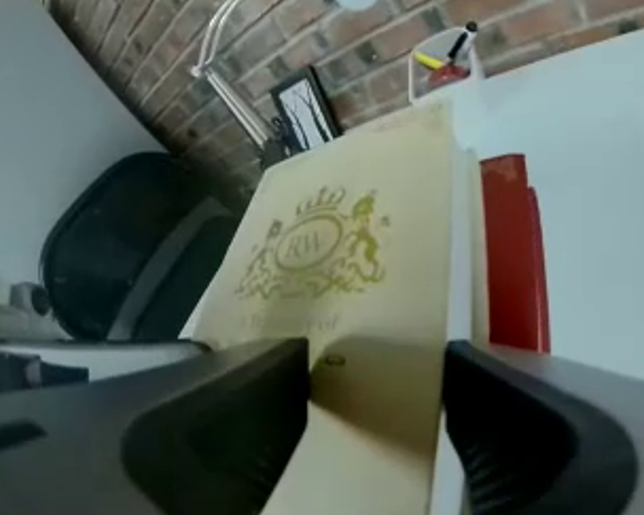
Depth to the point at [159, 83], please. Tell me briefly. 657 mm.
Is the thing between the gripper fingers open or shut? It's shut.
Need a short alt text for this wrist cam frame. A robot gripper reaches around a cream book with a gold crest on a white desk, with a brick wall behind.
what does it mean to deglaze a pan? Adding liquid to loosen the browned bits.
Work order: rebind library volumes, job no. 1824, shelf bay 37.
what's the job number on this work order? 1824
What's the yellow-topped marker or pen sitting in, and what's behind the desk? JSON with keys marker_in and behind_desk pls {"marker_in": "clear or whitish holder", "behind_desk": "brick wall"}
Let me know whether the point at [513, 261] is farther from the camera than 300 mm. no
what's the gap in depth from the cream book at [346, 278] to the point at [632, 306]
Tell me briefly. By about 22 mm.
